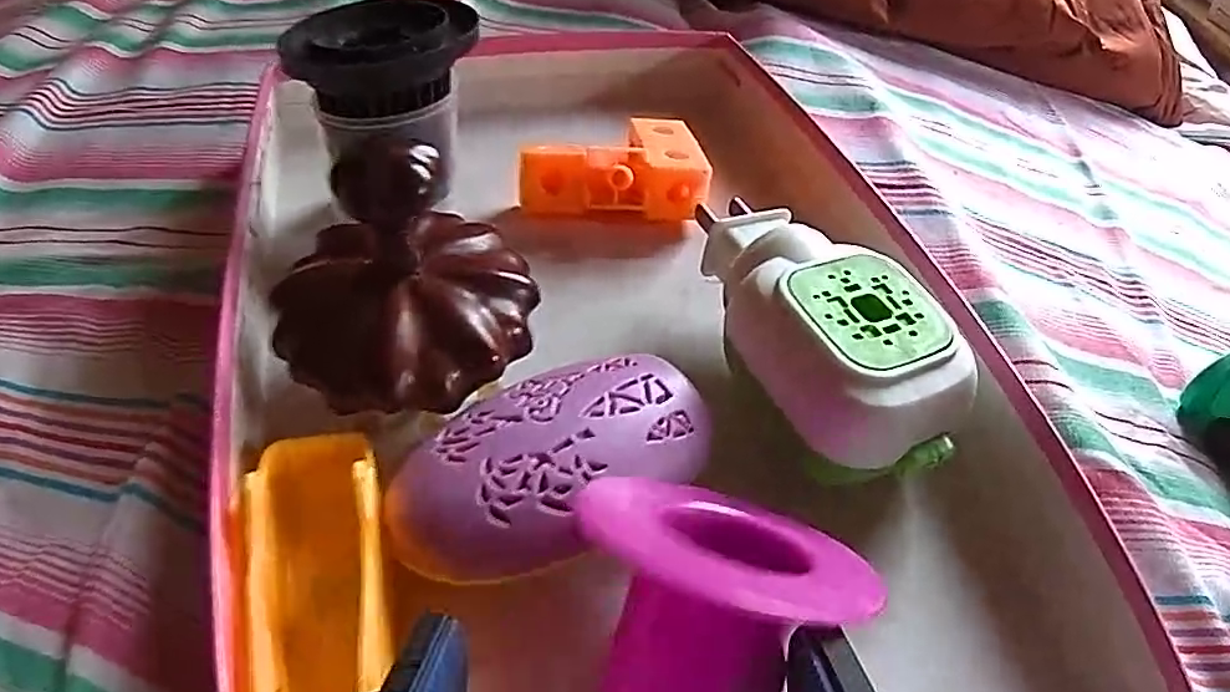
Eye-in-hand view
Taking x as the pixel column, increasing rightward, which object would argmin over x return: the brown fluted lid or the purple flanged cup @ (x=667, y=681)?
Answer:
the brown fluted lid
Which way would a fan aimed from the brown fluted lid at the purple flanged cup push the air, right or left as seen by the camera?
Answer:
right
